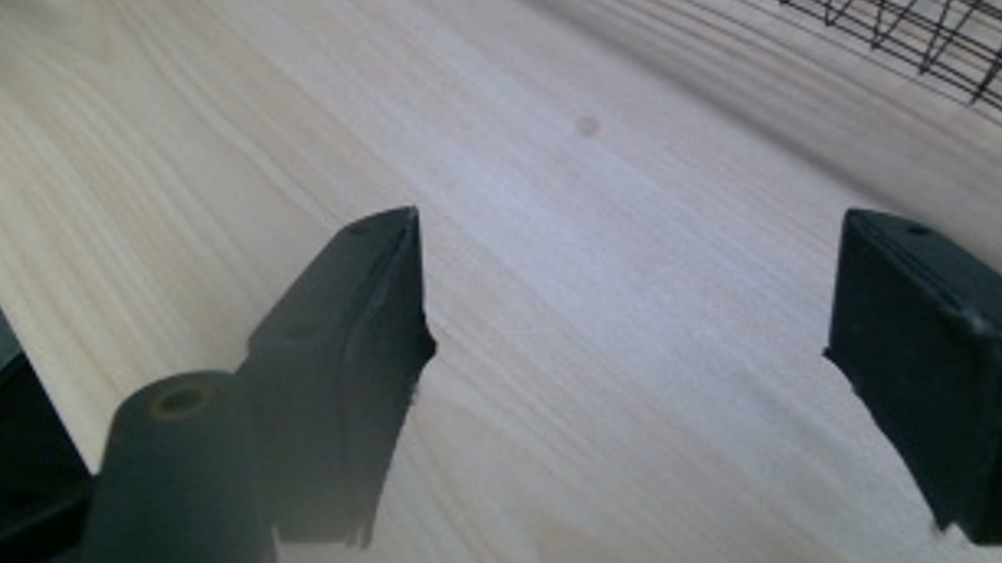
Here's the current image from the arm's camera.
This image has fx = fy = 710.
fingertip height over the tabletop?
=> 5.5cm
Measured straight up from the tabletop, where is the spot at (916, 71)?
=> 0.0cm
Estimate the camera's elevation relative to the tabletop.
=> 15.8cm
